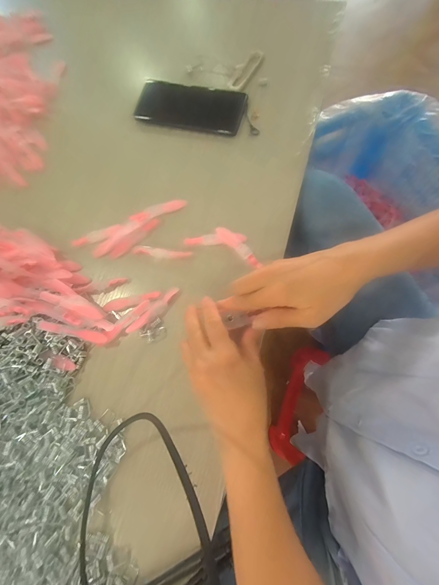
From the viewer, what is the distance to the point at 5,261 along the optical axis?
32.2 centimetres

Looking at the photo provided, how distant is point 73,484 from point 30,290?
0.747 ft

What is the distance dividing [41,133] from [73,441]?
449 mm

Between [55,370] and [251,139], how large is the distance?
0.398 metres

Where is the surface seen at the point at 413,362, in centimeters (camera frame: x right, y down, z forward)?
(17.5, 6.3, 23.5)

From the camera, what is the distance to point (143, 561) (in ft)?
0.878

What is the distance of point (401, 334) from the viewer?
28.0cm

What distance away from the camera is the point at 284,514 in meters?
0.227

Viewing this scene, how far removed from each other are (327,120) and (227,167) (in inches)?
26.07

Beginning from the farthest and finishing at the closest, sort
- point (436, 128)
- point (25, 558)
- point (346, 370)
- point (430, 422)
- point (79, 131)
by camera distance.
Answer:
point (436, 128), point (79, 131), point (346, 370), point (25, 558), point (430, 422)

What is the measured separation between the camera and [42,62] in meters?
0.444

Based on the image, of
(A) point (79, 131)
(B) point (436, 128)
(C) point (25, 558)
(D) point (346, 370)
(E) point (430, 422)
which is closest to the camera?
(E) point (430, 422)

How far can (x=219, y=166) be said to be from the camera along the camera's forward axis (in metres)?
0.374

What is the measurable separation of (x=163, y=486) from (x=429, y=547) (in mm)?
228

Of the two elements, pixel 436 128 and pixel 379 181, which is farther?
pixel 379 181

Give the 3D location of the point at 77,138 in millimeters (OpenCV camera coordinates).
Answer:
(-222, -241, 407)

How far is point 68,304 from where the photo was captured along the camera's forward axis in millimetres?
310

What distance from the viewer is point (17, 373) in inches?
12.00

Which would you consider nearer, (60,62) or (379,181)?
(60,62)

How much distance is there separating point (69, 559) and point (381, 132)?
1206 mm

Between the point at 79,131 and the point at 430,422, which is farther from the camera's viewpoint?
the point at 79,131

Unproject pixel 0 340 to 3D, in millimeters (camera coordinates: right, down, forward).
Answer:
(-262, 57, 312)

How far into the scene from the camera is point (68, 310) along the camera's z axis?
1.022 feet
